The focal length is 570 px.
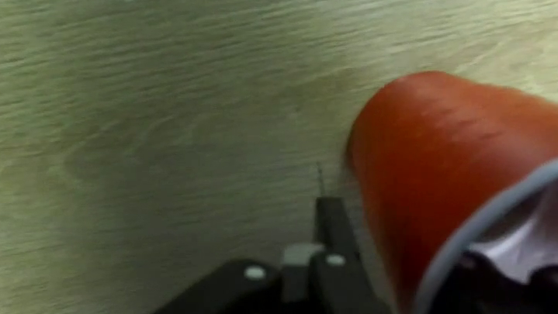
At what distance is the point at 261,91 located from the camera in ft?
0.747

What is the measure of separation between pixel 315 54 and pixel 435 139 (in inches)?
3.06

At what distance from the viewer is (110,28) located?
0.692 ft

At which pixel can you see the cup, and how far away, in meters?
(449, 139), 0.157 meters

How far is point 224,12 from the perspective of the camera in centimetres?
21.5

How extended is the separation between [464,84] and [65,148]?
0.507 feet

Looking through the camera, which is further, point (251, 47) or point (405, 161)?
point (251, 47)

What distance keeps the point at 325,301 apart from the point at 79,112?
0.150m

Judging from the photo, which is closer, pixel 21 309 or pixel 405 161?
pixel 405 161

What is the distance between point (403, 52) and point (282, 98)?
0.051 meters

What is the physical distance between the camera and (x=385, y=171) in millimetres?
178

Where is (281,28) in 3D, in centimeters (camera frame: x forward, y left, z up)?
(22.0, -0.1, 4.9)

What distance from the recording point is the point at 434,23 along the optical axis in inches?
9.00

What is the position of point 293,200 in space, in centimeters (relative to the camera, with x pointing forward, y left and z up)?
(24.7, -0.6, -1.9)

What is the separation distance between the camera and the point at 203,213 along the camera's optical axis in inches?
9.58

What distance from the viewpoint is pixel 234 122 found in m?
0.231

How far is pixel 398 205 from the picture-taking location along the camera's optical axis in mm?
158
